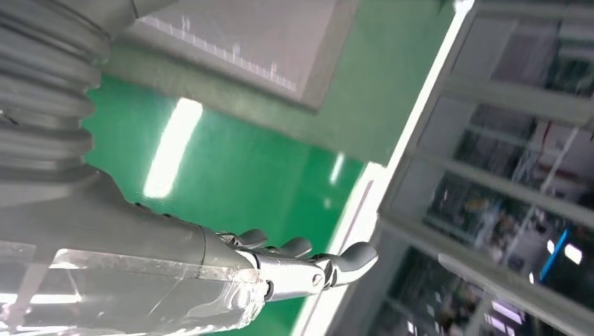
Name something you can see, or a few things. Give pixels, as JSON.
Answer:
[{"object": "belt", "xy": [232, 169]}]

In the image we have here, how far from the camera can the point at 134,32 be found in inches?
7.89
